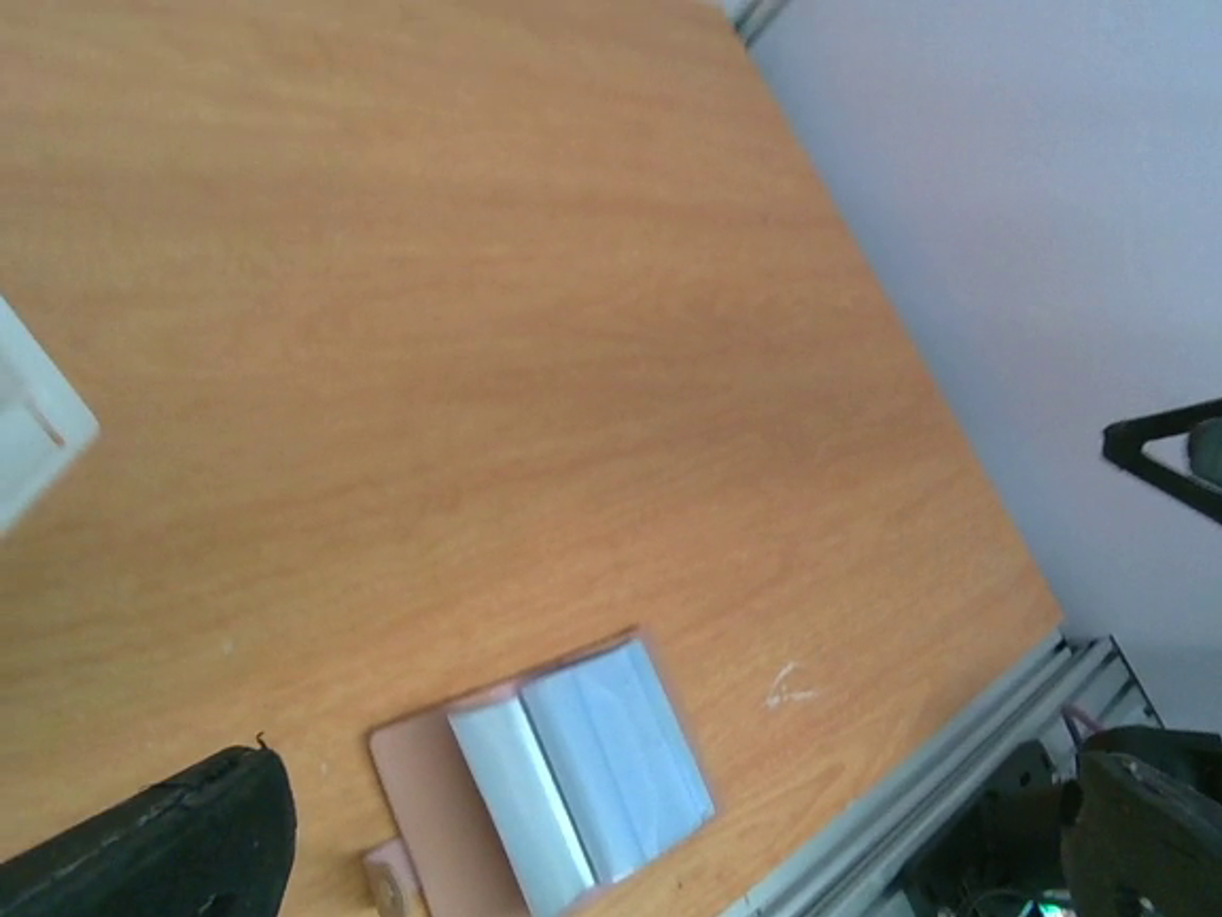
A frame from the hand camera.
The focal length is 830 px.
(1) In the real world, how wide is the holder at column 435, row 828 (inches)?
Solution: Approximately 4.0 inches
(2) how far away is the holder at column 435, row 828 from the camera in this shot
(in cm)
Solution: Approximately 33.8 centimeters
